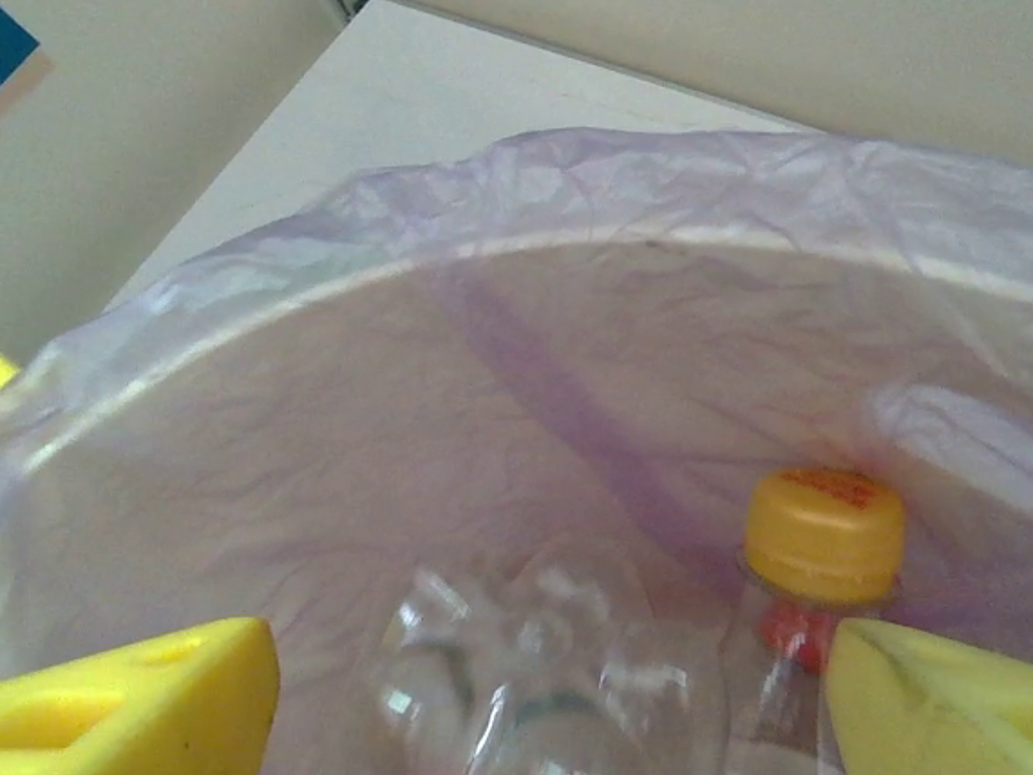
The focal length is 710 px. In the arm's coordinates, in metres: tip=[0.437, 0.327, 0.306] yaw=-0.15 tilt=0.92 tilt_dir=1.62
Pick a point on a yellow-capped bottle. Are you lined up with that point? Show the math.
Yellow-capped bottle: at (822, 533)
Going straight down, the gripper lands at: (693, 704)
Error right in the picture ~ 0.041 m
Error up in the picture ~ 0.024 m
Picture right, in the arm's axes = (cos(yaw), sin(yaw)) = (cos(-0.15), sin(-0.15)) = (0.989, -0.149)
Picture up, in the arm's axes = (-sin(yaw), cos(yaw)) = (0.149, 0.989)
Move = error right * picture right + error up * picture up = 0.041 * (0.989, -0.149) + 0.024 * (0.149, 0.989) = (0.044, 0.018) m
Target = tip + move = (0.437, 0.327) + (0.044, 0.018) = (0.481, 0.345) m
Length of the move = sqrt(0.044**2 + 0.018**2) = 0.048 m
Lined up (within 0.02 m)? 0.048 >= 0.02, so no
